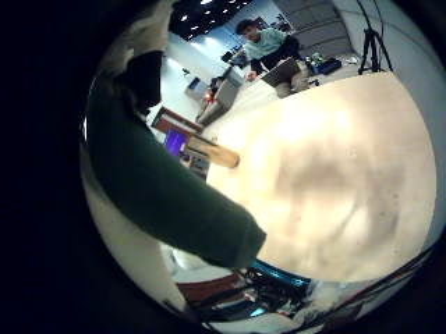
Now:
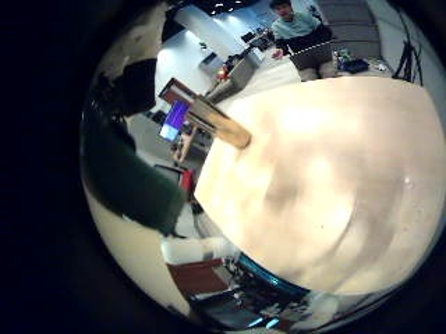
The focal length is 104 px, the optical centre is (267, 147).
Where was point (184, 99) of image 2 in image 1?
[177, 127]
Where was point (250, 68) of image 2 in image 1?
[233, 88]
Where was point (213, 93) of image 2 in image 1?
[203, 117]
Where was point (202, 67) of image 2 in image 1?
[189, 93]
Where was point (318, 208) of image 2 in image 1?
[294, 204]
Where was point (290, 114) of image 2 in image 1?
[266, 133]
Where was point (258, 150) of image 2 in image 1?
[248, 167]
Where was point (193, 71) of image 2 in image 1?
[180, 98]
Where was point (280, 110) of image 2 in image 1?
[258, 130]
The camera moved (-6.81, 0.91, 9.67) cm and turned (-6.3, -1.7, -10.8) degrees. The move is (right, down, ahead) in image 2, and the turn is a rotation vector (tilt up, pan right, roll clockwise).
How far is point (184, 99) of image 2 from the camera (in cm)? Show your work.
In image 1: (177, 127)
Lens distortion: too large to triangulate
Depth by eye: about 285.8 cm
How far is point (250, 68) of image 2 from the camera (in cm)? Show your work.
In image 1: (233, 88)
Lens distortion: too large to triangulate
Depth by eye: about 254.6 cm
